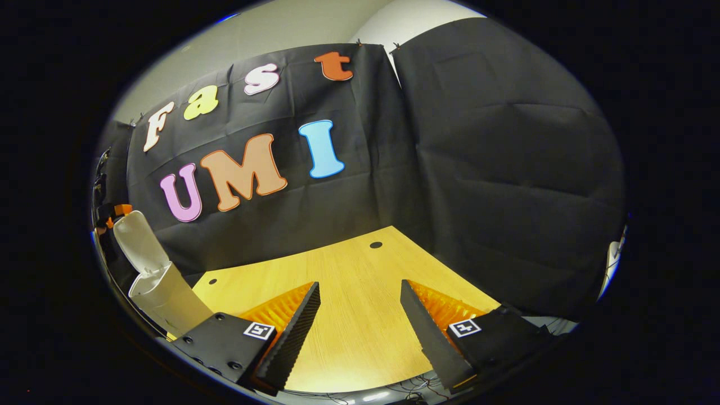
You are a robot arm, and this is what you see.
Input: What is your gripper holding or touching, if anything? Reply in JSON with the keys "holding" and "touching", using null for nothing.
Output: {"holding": null, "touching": null}
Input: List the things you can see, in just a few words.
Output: Wooden table, white lidded bin, black cloth, colourful letters, gripper fingers with square markers.
Input: Can you tell me whether the point at [419, 232] or the point at [307, 274] is closer to the camera?
Output: the point at [307, 274]
Input: i need the depth for the point at [322, 251]
Output: 32.1 inches
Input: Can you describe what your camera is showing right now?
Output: A fisheye view shows my open gripper over a bare light wooden table, with a white lidded bin to the left and black cloth behind bearing colourful letters that spell "Fast UMI".
Input: Is the point at [403, 347] less than 20 inches out from the lens? Answer yes or no.
Output: yes
Input: distance camera the black cloth wall near [506, 169]
Output: 17.8 inches
